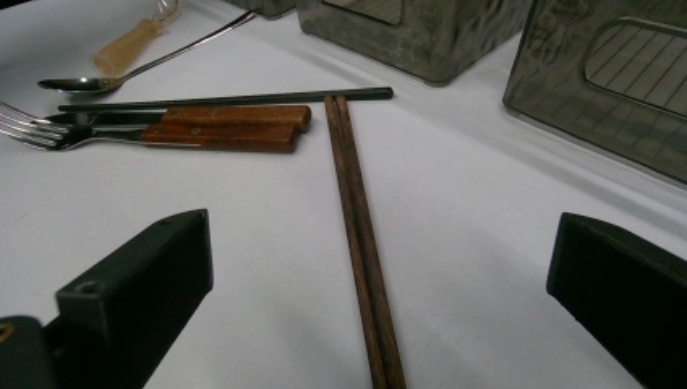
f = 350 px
> Please give distance of the spot at (230, 367) from the spot at (200, 333).
A) 0.169 m
B) 0.020 m
C) 0.041 m
D) 0.083 m
B) 0.020 m
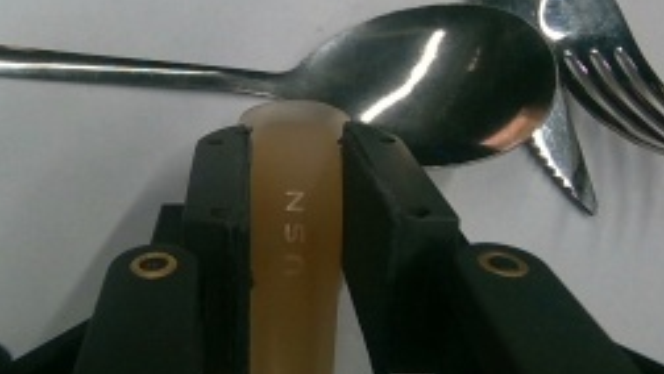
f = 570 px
> Please give distance of the spot at (662, 109) from the spot at (127, 198).
A) 0.058 m
B) 0.029 m
C) 0.238 m
D) 0.118 m
D) 0.118 m
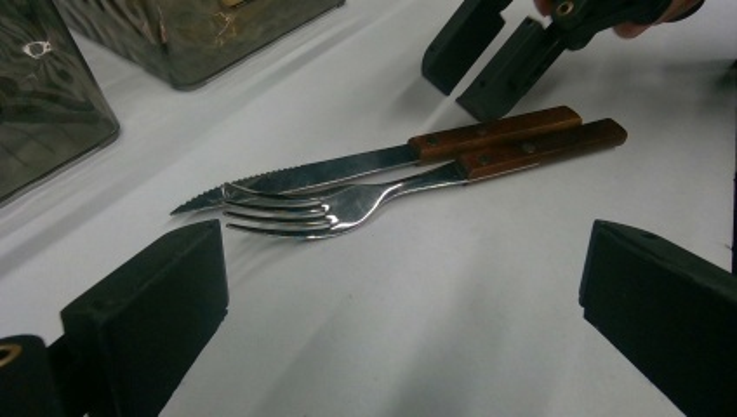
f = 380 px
> Please give distance of the spot at (699, 47) from the spot at (122, 150).
A) 0.064 m
B) 0.397 m
C) 0.216 m
D) 0.118 m
B) 0.397 m
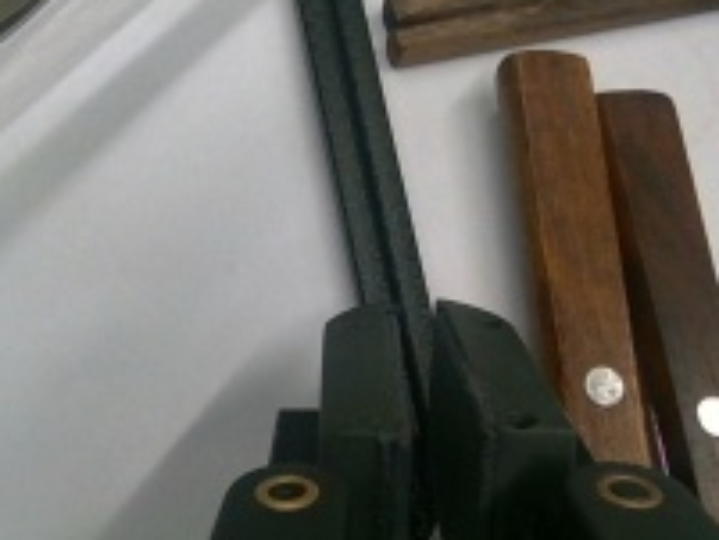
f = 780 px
> Please give distance of the spot at (241, 212) from the spot at (191, 209).
0.008 m
